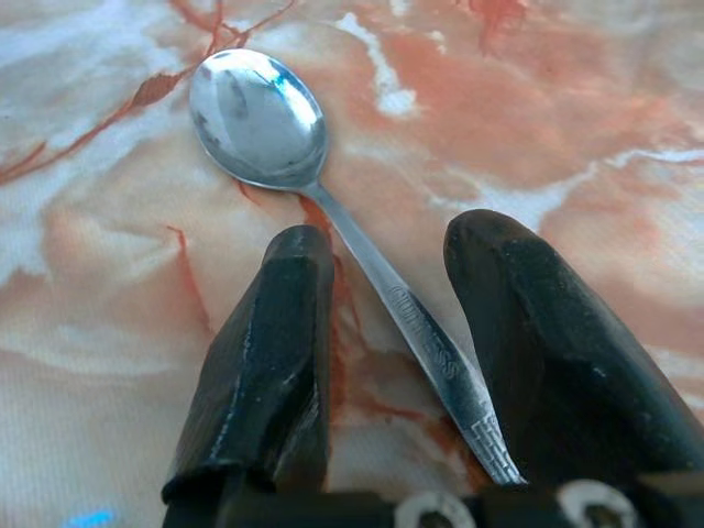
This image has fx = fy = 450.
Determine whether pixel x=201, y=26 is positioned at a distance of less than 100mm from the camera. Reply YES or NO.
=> NO
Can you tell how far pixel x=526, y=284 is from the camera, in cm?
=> ~7cm
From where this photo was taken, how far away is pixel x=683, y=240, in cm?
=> ~13cm
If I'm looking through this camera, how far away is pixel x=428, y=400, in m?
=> ~0.11m
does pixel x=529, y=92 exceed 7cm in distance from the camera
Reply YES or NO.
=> YES
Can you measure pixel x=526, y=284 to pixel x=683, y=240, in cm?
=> ~9cm
